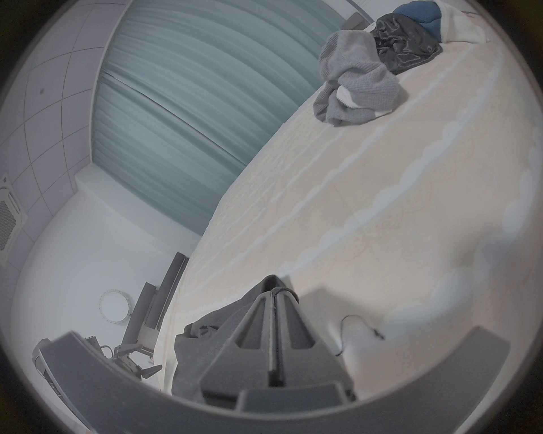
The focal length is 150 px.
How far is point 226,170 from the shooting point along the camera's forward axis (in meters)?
1.52

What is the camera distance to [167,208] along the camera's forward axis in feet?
6.62

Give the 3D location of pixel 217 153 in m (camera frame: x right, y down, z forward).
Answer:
(-0.557, -0.653, 1.395)

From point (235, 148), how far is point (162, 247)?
1951 millimetres

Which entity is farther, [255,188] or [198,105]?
[198,105]

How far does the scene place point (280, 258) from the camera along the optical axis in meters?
0.16

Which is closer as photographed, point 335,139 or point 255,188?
point 335,139

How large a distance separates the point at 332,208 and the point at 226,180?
1.62 metres

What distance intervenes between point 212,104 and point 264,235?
4.717 feet

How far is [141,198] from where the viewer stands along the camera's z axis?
1934 millimetres

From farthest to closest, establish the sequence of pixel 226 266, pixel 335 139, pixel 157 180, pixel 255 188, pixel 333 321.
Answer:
pixel 157 180 → pixel 255 188 → pixel 226 266 → pixel 335 139 → pixel 333 321

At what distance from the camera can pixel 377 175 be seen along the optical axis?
0.352 feet

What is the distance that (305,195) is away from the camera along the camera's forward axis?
186mm

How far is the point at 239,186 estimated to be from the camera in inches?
28.92

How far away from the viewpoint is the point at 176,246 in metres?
2.06

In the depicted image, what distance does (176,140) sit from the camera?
129.0cm

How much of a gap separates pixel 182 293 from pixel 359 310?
664 millimetres

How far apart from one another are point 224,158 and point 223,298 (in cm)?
147.9

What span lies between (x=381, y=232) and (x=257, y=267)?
148mm

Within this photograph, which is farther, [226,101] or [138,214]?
[138,214]

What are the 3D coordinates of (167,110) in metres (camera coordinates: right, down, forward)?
(-1.053, -1.071, 1.076)

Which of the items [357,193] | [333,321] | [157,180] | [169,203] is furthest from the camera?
[169,203]

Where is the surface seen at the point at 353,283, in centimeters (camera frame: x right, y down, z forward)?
(5.3, 4.3, 8.2)
